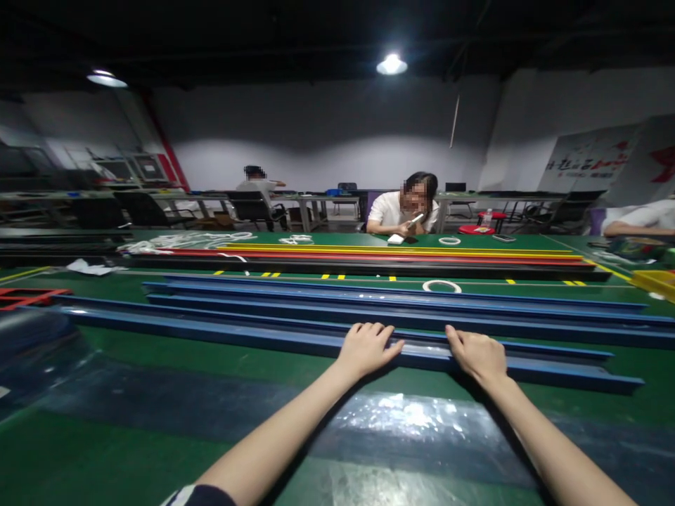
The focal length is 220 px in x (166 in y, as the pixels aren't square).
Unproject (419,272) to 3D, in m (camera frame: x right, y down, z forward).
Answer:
(0.283, 0.087, 0.734)

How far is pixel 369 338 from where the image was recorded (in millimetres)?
375

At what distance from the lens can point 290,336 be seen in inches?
18.14

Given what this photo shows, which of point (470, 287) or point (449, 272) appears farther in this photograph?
point (449, 272)

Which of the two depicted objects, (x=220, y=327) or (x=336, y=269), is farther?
(x=336, y=269)

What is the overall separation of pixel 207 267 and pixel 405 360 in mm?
827

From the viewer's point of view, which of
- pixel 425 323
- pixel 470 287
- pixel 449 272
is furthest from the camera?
pixel 449 272

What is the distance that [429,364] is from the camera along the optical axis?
1.152 ft

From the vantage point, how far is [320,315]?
54.7cm

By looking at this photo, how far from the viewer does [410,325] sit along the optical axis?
48.5 cm

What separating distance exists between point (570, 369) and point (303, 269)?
74.5 cm

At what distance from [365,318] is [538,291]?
54.3cm

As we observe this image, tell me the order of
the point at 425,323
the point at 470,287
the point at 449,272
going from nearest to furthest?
the point at 425,323 < the point at 470,287 < the point at 449,272

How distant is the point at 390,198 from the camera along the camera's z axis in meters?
1.381

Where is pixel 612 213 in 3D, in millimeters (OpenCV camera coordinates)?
(1930, -374, 1304)

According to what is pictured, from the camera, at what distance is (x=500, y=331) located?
0.409 meters

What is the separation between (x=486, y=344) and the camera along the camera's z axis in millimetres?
313

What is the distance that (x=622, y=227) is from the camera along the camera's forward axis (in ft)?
3.278

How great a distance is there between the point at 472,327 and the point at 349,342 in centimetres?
26.6

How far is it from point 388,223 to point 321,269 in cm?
80.4

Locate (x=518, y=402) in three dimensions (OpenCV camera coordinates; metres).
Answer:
(0.230, 0.254, 0.249)

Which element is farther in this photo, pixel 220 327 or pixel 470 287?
pixel 470 287

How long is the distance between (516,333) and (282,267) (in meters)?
0.733
